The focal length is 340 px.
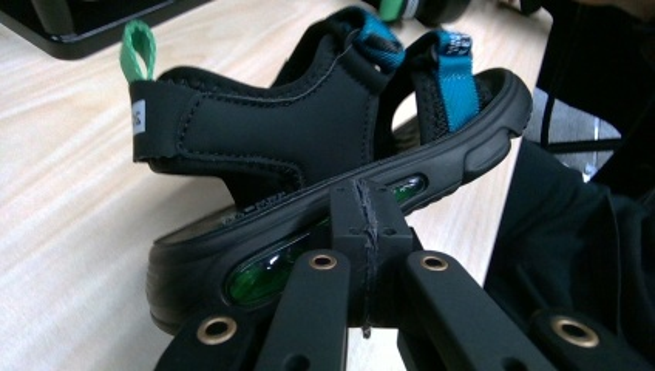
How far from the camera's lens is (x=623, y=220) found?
298 mm

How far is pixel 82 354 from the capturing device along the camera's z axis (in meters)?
0.133

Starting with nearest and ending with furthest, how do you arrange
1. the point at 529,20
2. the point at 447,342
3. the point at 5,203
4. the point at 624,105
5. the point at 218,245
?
the point at 447,342 < the point at 218,245 < the point at 5,203 < the point at 529,20 < the point at 624,105

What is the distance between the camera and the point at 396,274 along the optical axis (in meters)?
0.080

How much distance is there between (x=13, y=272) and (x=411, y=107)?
0.261m

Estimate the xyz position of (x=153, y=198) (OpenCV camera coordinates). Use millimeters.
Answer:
(-91, 7, 176)

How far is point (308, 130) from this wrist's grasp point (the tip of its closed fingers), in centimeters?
3.2

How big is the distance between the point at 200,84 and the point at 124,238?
0.314 feet

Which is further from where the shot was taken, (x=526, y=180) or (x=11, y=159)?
(x=526, y=180)

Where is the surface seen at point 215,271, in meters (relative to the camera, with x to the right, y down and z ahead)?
(-0.029, 0.022, 0.088)

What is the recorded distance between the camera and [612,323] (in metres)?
0.248

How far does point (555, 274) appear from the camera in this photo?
28.3cm

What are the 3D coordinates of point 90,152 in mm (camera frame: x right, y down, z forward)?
(-128, -18, 180)

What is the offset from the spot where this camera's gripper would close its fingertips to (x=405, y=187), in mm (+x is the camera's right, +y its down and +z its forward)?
(17, -7, 2)

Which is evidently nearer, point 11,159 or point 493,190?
point 11,159

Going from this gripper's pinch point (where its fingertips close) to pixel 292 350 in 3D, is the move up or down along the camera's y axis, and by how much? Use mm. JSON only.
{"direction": "down", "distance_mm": 17}

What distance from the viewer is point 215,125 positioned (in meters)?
0.117

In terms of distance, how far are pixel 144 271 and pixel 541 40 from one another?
0.494 meters

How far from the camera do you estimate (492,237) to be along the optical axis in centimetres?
22.0

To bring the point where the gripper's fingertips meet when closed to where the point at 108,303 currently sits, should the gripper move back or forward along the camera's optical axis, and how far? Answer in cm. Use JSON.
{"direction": "forward", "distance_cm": 3.1}

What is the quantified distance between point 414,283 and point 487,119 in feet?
0.271

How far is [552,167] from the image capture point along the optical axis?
360 millimetres

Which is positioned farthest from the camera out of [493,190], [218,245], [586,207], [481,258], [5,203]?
[586,207]

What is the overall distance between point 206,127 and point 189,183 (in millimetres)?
80

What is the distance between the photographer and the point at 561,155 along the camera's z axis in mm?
1314

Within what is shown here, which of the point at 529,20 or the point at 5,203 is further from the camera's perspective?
the point at 529,20

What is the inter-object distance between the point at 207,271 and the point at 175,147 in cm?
4.7
